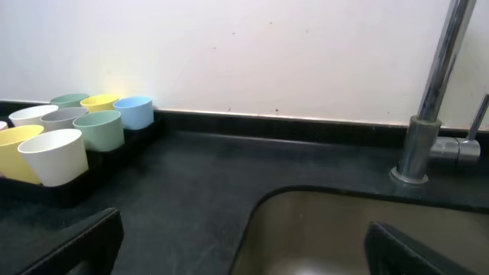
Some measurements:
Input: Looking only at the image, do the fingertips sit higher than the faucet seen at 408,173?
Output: no
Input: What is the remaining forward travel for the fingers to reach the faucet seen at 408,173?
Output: 22.5 centimeters
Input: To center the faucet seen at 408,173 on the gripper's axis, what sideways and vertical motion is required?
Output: right by 23.1 centimeters and down by 13.3 centimeters
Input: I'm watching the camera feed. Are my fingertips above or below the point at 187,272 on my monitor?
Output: above
